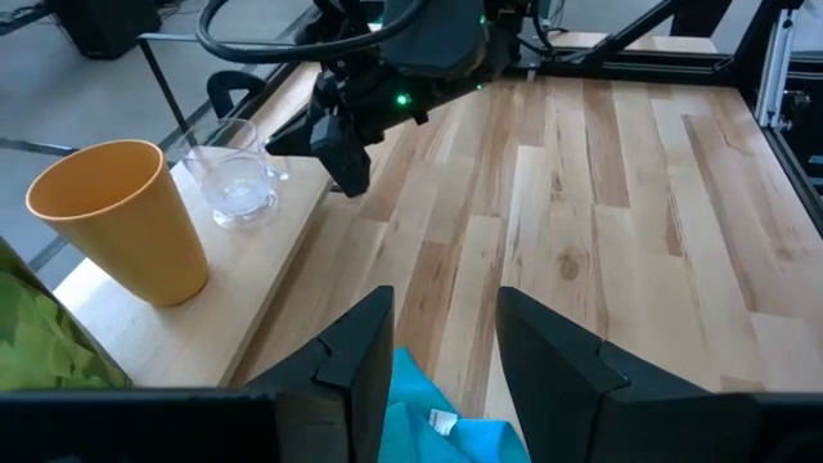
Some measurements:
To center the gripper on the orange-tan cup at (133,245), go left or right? Should be left.
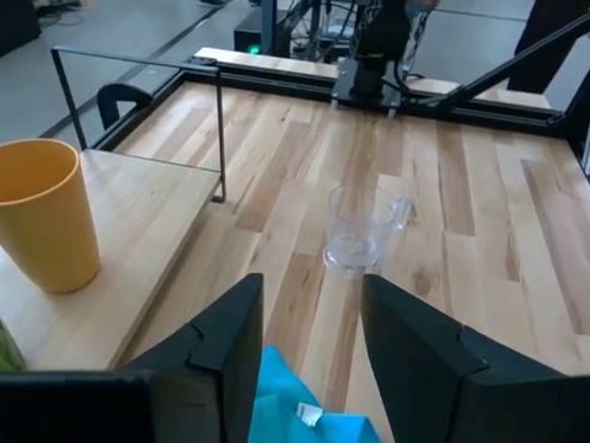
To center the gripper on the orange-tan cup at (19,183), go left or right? Should be left.
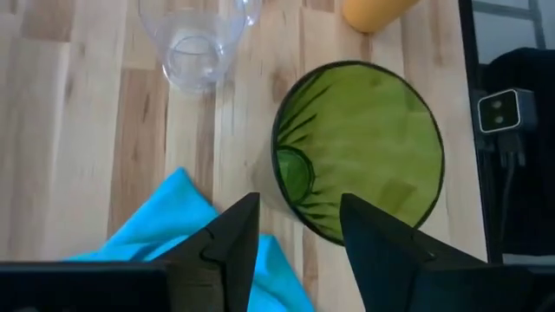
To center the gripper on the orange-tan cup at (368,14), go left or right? Should be right.
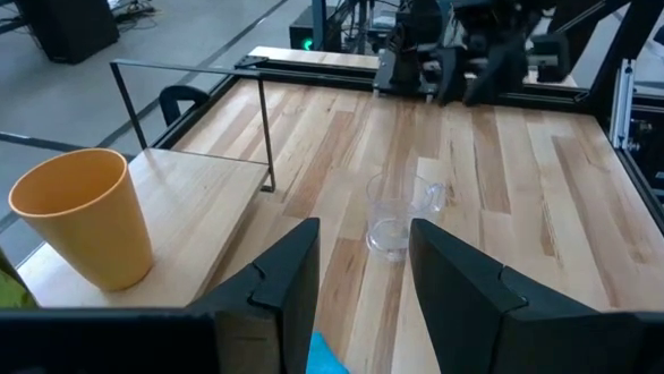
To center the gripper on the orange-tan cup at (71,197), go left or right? Should be left.
